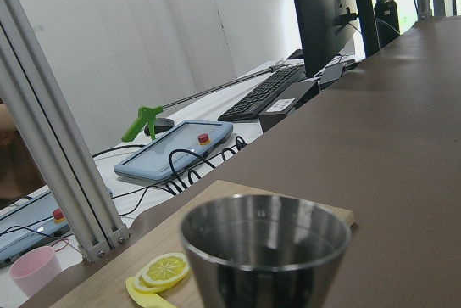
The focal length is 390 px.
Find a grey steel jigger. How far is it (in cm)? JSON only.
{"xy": [263, 254], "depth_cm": 12.3}
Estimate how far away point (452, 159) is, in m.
0.54
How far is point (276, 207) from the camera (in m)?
0.12
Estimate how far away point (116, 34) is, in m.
2.63
